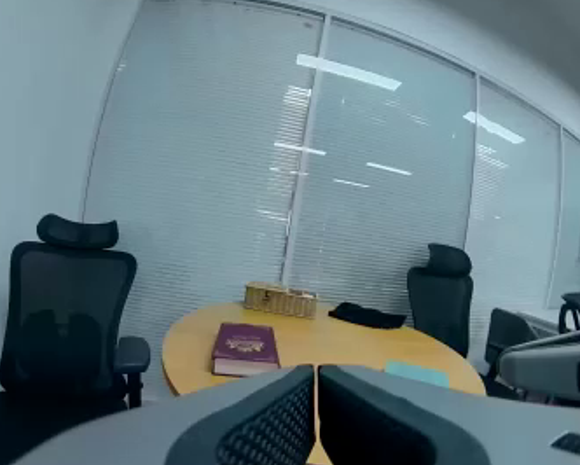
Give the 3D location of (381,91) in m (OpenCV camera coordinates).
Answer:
(0.496, -0.783, 1.307)

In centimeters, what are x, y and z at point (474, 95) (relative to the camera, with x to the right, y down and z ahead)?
(119.6, -91.7, 139.1)

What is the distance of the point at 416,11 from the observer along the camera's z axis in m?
1.31

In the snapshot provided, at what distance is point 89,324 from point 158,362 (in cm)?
53.7

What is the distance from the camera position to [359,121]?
1.30 meters

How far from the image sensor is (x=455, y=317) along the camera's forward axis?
48.90 inches

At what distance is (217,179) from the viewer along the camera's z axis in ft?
4.03

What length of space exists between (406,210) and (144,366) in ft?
4.41

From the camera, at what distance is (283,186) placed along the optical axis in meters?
1.27

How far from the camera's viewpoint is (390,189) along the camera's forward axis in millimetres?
1339

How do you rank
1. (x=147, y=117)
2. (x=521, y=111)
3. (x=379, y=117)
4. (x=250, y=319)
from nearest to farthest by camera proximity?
(x=250, y=319) → (x=147, y=117) → (x=379, y=117) → (x=521, y=111)

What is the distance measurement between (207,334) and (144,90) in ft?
3.93

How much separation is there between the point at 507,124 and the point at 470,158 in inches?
19.75

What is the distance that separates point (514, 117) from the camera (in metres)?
1.44

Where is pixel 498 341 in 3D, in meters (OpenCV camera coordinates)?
(1.207, 0.640, 1.204)

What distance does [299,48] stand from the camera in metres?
1.25

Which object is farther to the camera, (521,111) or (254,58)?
(521,111)

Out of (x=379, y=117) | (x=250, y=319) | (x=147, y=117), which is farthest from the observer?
(x=379, y=117)

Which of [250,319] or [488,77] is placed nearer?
[250,319]

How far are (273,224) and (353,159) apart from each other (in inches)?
20.85

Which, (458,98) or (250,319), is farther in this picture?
(458,98)

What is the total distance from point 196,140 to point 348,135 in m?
0.76

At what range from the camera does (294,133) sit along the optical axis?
4.155ft
